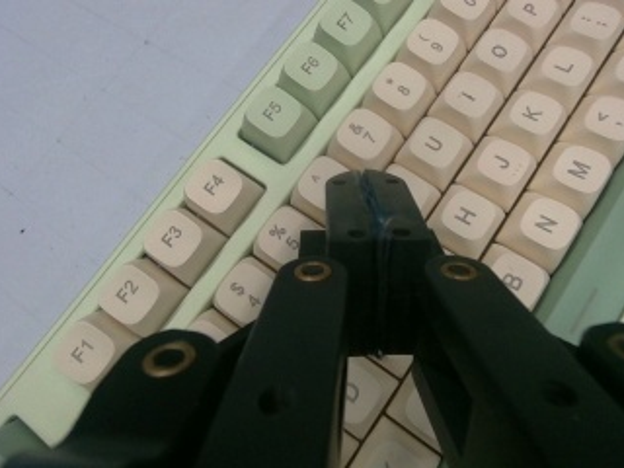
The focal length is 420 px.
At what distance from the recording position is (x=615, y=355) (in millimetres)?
58

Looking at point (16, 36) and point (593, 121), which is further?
point (16, 36)

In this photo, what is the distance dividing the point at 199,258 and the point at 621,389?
102 mm

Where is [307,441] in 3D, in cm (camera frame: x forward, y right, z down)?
(4.7, 0.0, 2.3)

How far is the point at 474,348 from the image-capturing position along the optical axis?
0.059 metres

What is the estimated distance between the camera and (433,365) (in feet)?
0.263

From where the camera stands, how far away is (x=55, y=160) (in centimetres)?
19.1

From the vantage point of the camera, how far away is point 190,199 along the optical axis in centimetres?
12.4

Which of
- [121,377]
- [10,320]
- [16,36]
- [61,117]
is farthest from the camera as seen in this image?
[16,36]

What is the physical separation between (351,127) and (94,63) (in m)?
0.147

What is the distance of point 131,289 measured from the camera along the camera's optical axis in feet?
0.394

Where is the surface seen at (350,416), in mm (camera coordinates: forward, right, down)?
(105, 10, 46)

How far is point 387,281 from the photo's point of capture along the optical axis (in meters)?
0.084

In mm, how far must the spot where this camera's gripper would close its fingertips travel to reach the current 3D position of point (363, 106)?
41

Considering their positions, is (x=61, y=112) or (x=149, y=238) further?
(x=61, y=112)

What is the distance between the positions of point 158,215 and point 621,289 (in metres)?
0.128

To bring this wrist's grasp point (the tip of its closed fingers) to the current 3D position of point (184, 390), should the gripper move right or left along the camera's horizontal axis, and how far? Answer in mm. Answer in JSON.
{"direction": "left", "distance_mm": 29}

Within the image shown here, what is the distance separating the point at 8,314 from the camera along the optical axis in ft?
0.562

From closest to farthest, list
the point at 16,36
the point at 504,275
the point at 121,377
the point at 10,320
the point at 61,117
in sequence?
the point at 121,377
the point at 504,275
the point at 10,320
the point at 61,117
the point at 16,36

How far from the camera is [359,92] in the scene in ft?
0.433

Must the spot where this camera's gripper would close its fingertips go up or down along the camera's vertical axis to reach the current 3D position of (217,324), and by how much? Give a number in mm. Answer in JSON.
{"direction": "down", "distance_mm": 29}

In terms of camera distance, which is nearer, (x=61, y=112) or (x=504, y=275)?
(x=504, y=275)

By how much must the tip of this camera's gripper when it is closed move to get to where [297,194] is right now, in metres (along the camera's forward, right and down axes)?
(0.014, -0.016, -0.007)

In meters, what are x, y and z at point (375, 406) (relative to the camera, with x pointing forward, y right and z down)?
(0.106, 0.016, 0.044)

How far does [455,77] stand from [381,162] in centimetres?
3.6

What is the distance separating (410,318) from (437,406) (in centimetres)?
1.8
